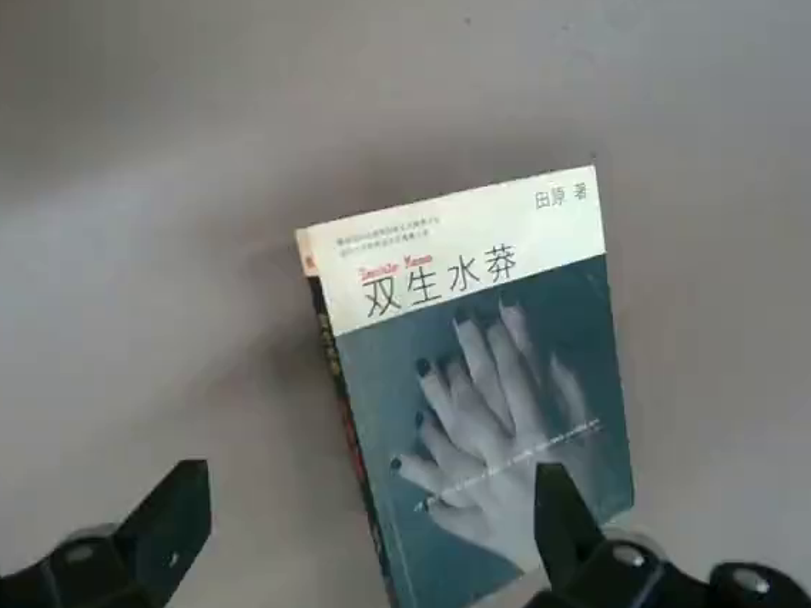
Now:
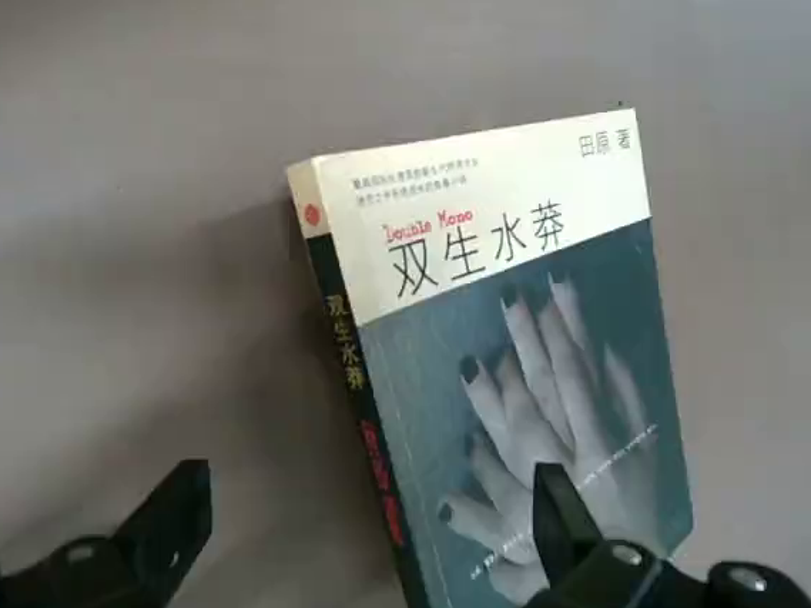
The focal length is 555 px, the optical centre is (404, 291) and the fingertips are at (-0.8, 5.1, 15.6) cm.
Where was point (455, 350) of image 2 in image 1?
[412, 354]
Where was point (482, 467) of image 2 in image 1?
[429, 436]
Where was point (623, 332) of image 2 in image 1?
[570, 344]
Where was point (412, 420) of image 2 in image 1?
[374, 399]
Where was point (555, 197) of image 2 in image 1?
[508, 241]
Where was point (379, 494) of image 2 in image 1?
[350, 446]
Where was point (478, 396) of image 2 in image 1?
[429, 386]
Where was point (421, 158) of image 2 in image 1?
[392, 220]
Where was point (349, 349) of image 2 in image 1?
[331, 350]
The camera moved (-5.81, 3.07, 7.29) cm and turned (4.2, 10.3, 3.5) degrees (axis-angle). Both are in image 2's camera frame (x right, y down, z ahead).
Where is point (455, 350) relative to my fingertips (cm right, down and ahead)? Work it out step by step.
Same point in image 1: (412, 354)
Lens distortion: small
With the camera's turn undone = (412, 354) rotated by (-4.2, -10.3, -3.5) degrees = (316, 399)
Shift in x = 316 − 455 = -139 px
Pixels from centre = 316 − 404 = -88 px
Depth = (focal length × move right − pixels from centre × move ahead) / shift = (555 × (-5.81) − (-88) × 7.29) / (-139) = (-3224.55 − (-641.52)) / (-139) = -2583.03 / (-139) = 18.6 cm
Right of the camera = (x − centre x) × depth / focal length = (455 − 404) × 18.6 / 555 = 1.7 cm
Down from the camera = (y − centre y) × depth / focal length = (350 − 291) × 18.6 / 555 = 2.0 cm
Offset = (right, down, depth) − fingertips = (1.7, 2.0, 18.6) − (-0.8, 5.1, 15.6) = (2.5, -3.1, 3.0) cm
Between the fingers? no
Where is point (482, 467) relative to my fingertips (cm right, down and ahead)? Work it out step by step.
Same point in image 1: (429, 436)
Lens distortion: small
With the camera's turn undone = (429, 436) rotated by (-4.2, -10.3, -3.5) degrees = (339, 483)
Shift in x = 339 − 482 = -143 px
Pixels from centre = 339 − 404 = -65 px
Depth = (focal length × move right − pixels from centre × move ahead) / shift = (555 × (-5.81) − (-65) × 7.29) / (-143) = (-3224.55 − (-473.85)) / (-143) = -2750.7 / (-143) = 19.2 cm
Right of the camera = (x − centre x) × depth / focal length = (482 − 404) × 19.2 / 555 = 2.7 cm
Down from the camera = (y − centre y) × depth / focal length = (467 − 291) × 19.2 / 555 = 6.1 cm
Offset = (right, down, depth) − fingertips = (2.7, 6.1, 19.2) − (-0.8, 5.1, 15.6) = (3.5, 1.0, 3.6) cm
Between the fingers? no
